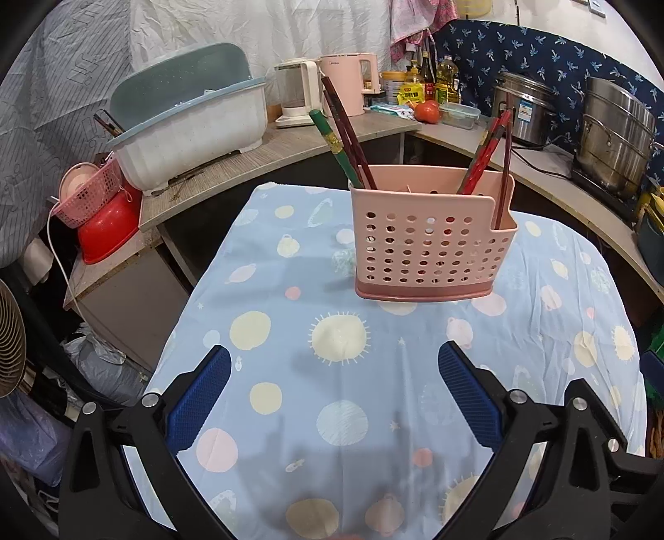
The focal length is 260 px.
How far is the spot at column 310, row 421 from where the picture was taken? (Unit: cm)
About 21.5 centimeters.
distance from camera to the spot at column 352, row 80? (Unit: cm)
About 66.5 centimeters.
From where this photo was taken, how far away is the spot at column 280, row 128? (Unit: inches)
About 27.7 inches.
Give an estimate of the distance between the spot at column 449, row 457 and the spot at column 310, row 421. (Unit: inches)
About 5.5 inches.
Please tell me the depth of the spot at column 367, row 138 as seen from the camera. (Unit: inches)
About 23.8 inches.
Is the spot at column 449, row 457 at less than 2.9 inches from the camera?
No.
